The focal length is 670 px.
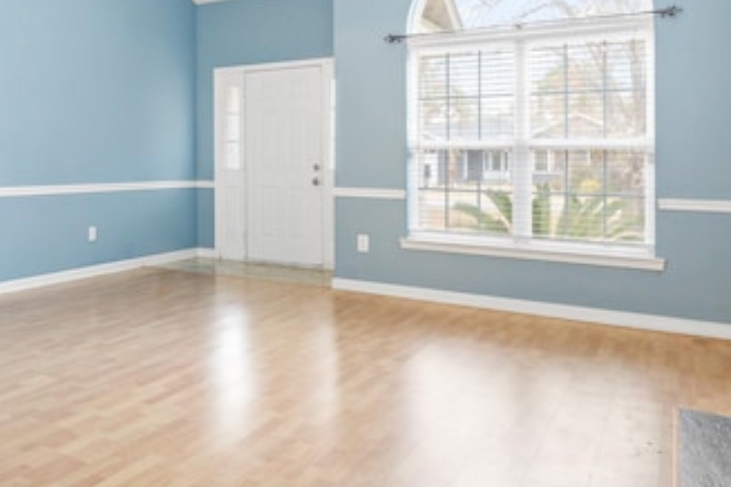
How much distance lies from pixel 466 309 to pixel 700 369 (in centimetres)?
152

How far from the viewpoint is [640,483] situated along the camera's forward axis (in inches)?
102

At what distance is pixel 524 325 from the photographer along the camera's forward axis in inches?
186

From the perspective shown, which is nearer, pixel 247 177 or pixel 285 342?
pixel 285 342

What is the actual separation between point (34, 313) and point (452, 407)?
2.87 metres

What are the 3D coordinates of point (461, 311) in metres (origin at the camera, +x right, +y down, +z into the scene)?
(0.62, 0.45, 5.03)

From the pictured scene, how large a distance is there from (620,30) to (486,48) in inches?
33.4

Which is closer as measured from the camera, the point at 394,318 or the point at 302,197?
the point at 394,318

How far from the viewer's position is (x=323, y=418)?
2909 millimetres

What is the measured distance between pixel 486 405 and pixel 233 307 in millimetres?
2249

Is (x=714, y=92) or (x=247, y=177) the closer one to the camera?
(x=714, y=92)

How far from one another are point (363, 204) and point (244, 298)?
3.93 ft

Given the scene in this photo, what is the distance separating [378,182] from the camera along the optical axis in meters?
5.39

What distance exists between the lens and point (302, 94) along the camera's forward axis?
664 cm

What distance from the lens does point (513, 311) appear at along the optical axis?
507cm

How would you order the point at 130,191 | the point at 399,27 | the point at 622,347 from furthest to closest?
the point at 130,191
the point at 399,27
the point at 622,347

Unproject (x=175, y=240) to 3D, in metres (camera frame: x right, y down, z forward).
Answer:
(-2.02, -0.03, 6.91)

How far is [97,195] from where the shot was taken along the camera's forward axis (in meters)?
5.77

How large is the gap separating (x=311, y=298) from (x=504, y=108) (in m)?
2.00

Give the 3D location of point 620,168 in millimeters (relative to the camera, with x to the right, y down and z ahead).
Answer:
(1614, -520, 4807)

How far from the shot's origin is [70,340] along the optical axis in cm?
379

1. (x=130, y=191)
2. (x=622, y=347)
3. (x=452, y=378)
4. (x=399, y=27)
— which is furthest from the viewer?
(x=130, y=191)

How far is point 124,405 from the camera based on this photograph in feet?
9.46
